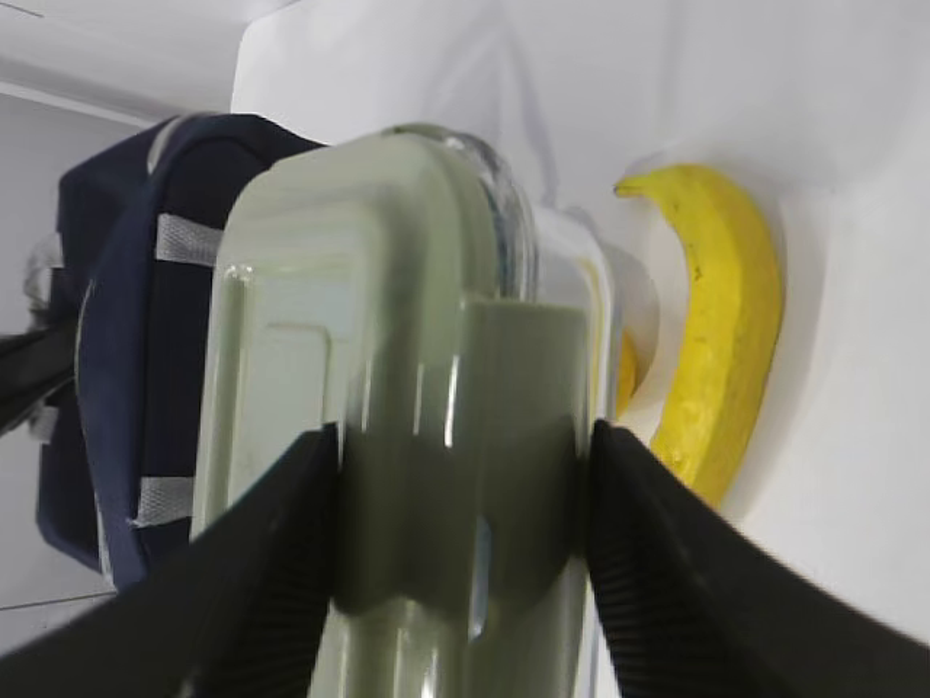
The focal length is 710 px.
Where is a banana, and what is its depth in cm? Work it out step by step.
Location: (734, 304)
Endpoints: (688, 165), (732, 478)
Size in the image = sqrt((732 - 688)^2 + (478 - 165)^2) = 316 px
Actual size: about 14.7 cm
Distance = focal length * actual size / size in the image = 710 * 14.7 / 316 = 33.0 cm
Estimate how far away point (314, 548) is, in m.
0.10
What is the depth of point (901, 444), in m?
0.29
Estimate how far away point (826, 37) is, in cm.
32.4
